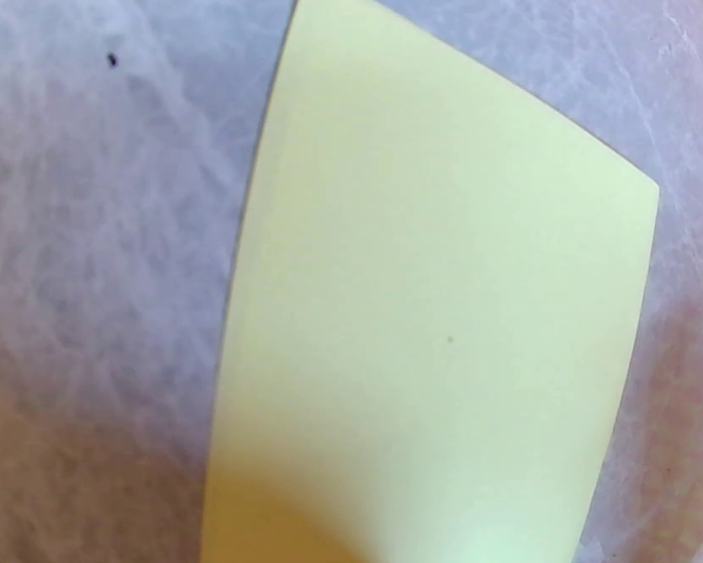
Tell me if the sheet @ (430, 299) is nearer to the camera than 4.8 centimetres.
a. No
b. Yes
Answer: a
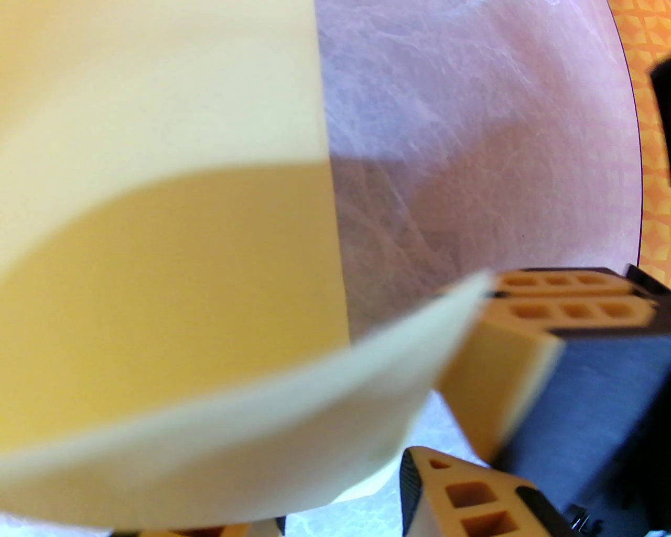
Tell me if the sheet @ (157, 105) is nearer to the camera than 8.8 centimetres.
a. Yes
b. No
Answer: a
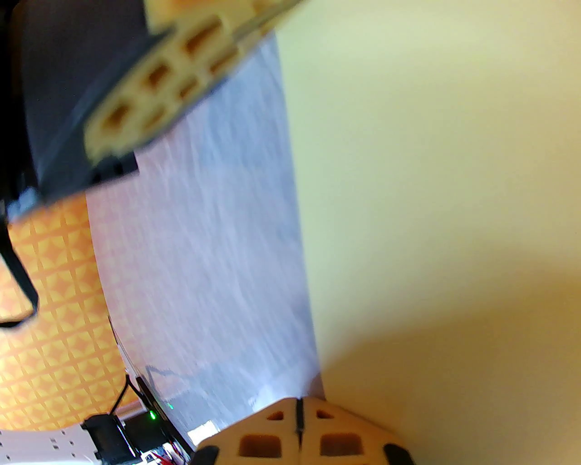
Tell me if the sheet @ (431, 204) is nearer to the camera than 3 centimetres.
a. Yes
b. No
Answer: b
